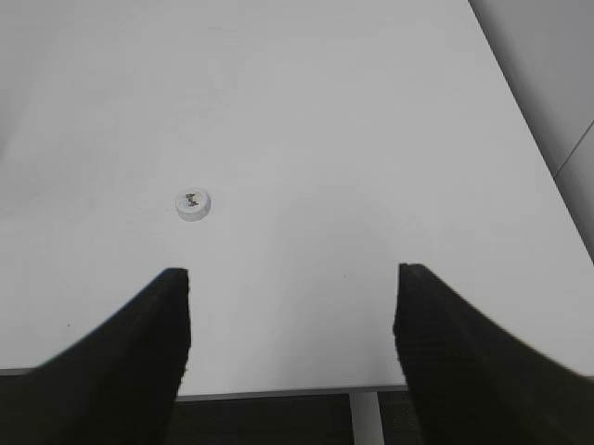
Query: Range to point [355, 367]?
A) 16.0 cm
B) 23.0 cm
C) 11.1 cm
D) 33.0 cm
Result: D
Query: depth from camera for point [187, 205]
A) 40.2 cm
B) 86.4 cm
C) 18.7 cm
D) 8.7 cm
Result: A
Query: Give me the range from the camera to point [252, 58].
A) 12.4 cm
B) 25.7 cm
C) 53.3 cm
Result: C
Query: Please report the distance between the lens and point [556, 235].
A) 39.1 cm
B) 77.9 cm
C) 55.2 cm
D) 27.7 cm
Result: A
